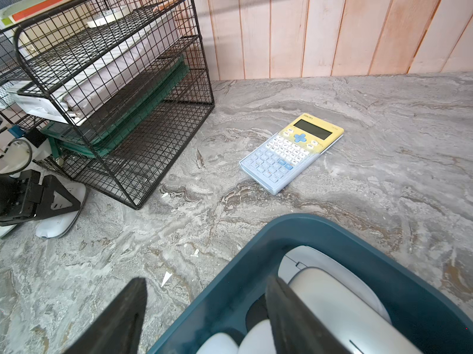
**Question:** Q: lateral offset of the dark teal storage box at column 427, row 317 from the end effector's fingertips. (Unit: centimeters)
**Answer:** right: 16.9 centimeters

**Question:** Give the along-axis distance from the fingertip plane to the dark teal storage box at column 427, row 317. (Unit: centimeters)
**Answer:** about 3.0 centimeters

